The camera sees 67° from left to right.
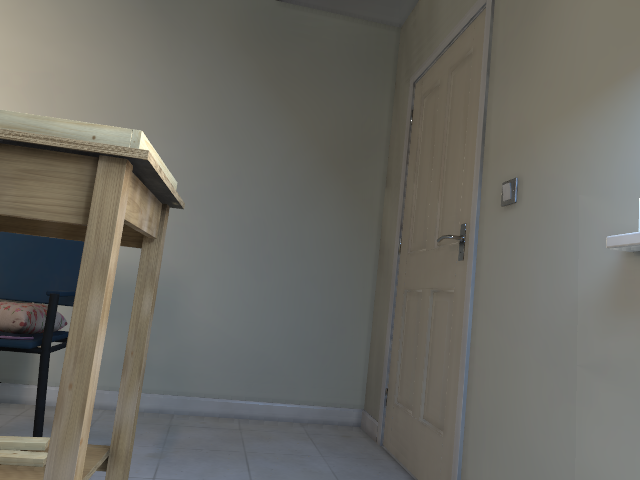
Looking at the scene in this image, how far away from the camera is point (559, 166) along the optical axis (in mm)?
1407

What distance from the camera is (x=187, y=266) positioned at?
2.793 m

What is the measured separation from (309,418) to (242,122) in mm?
1802

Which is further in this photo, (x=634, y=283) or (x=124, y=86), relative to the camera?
(x=124, y=86)

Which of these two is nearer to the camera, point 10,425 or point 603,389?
point 603,389

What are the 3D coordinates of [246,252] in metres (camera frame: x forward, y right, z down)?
(2.865, -0.434, 0.074)

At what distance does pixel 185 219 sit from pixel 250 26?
127.1cm

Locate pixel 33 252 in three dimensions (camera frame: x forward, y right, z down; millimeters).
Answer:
(2180, -1288, 56)

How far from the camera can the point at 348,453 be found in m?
2.336

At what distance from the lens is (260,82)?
2.987 m

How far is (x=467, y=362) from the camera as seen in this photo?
176.4cm

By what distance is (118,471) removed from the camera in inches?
50.28

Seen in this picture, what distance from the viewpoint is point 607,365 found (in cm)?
113.8

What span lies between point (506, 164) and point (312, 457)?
5.004 feet

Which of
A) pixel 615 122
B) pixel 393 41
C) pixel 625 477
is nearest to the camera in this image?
pixel 625 477

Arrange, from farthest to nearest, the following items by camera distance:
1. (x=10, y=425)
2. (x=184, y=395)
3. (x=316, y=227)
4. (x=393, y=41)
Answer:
(x=393, y=41)
(x=316, y=227)
(x=184, y=395)
(x=10, y=425)

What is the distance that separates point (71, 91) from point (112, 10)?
55.0 cm

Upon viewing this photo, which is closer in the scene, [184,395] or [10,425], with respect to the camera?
[10,425]

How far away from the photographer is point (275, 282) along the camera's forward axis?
287.9 cm

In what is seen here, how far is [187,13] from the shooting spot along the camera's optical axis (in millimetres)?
2945

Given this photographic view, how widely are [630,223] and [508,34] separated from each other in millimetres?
988

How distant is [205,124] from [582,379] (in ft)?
7.843

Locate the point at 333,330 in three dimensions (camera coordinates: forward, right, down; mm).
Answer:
(2915, 81, 544)
